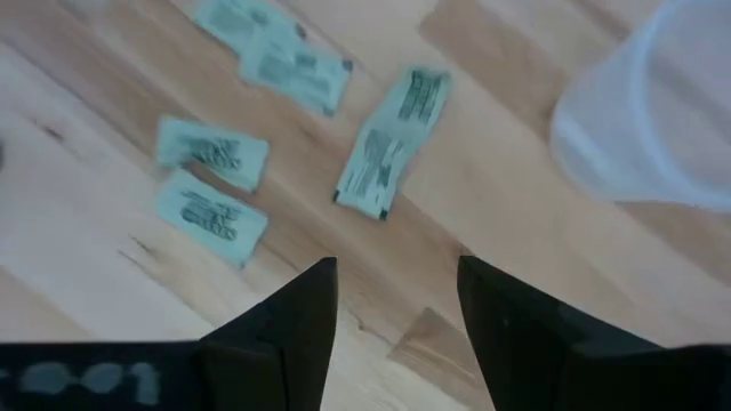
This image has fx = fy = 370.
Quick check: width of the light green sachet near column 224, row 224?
3.0 cm
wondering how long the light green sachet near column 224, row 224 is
6.3 cm
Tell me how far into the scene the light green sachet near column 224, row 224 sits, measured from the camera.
21.5 cm
